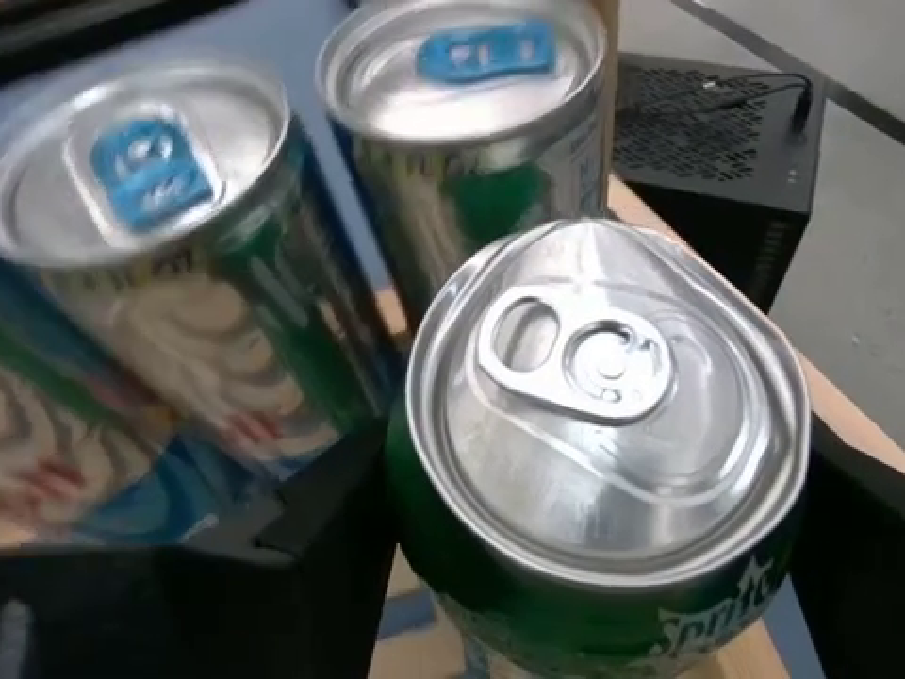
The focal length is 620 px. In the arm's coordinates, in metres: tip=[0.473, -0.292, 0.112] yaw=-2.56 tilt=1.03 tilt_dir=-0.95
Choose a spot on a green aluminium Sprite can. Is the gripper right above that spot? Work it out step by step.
Green aluminium Sprite can: at (606, 474)
Going straight down, the gripper lands at: (589, 446)
Error right in the image ≈ 0.002 m
Error up in the image ≈ -0.018 m
Image right, in the arm's axes = (cos(yaw), sin(yaw)) = (cos(-2.56), sin(-2.56)) = (-0.836, -0.549)
Image up, in the arm's axes = (-sin(yaw), cos(yaw)) = (0.549, -0.836)
Move = error right × image right + error up × image up = 0.002 × (-0.836, -0.549) + (-0.018) × (0.549, -0.836) = (-0.012, 0.014) m
Goal = tip + move = (0.473, -0.292) + (-0.012, 0.014) = (0.461, -0.278) m
Distance to move = √((-0.012)² + 0.014²) = 0.018 m
Lined up (within 0.02 m)? 0.018 < 0.02, so yes
